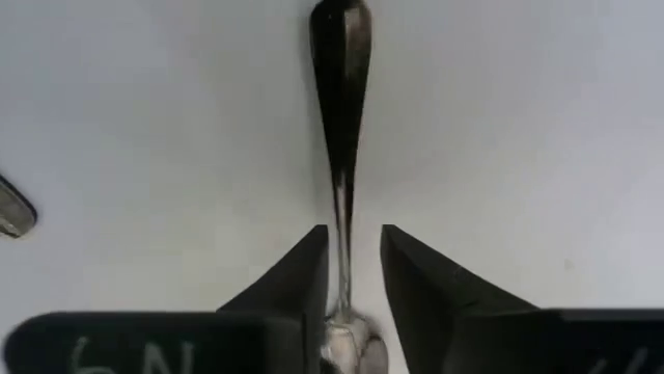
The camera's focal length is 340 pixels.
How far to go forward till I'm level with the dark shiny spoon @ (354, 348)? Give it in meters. 0.017 m
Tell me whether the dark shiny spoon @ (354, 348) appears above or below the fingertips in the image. below
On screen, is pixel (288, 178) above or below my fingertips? above
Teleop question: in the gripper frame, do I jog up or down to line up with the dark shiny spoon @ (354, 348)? down
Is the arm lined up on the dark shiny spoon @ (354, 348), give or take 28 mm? nope
